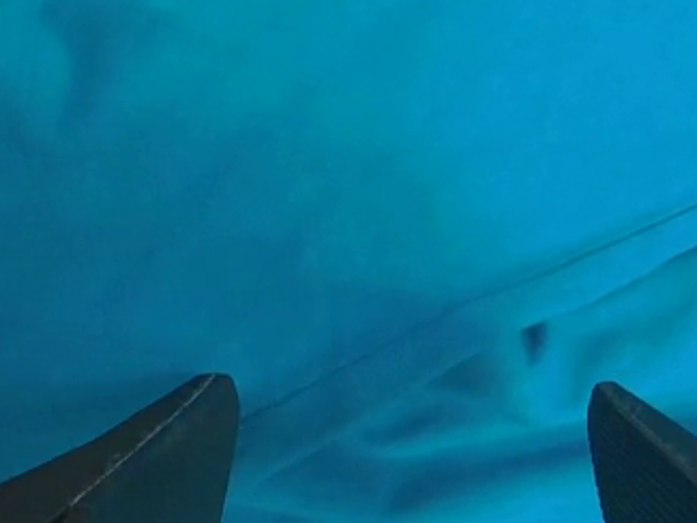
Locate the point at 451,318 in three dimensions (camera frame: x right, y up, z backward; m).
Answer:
(0.021, -0.012, -0.172)

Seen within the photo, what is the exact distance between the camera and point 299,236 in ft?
0.534

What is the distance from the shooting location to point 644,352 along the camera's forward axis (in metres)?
0.183

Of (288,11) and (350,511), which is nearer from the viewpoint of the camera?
(288,11)

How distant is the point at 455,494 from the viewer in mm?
186

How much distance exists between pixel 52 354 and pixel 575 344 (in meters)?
0.105

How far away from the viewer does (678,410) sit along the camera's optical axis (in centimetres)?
19.2

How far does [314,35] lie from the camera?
15.0cm

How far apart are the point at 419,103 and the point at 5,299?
8.3 cm

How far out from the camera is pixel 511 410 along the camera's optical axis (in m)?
0.179

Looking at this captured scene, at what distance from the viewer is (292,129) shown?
0.156 meters

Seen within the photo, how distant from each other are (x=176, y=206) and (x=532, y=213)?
0.231 ft

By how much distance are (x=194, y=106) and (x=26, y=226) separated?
0.036 metres

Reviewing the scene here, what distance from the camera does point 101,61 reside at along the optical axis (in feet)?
0.470

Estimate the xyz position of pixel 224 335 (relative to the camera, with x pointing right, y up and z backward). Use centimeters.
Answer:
(-2.4, -1.4, -16.5)

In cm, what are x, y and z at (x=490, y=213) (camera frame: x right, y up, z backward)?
(2.9, 1.0, -16.9)

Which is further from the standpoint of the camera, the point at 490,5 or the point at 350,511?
the point at 350,511

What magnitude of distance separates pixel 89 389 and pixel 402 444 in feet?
0.212

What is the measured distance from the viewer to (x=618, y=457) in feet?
0.397

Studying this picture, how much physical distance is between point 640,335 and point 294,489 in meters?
0.082

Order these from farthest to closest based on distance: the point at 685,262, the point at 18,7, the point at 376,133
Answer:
the point at 685,262
the point at 376,133
the point at 18,7

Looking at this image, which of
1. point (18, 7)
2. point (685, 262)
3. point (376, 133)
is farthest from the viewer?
point (685, 262)

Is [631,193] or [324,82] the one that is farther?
[631,193]
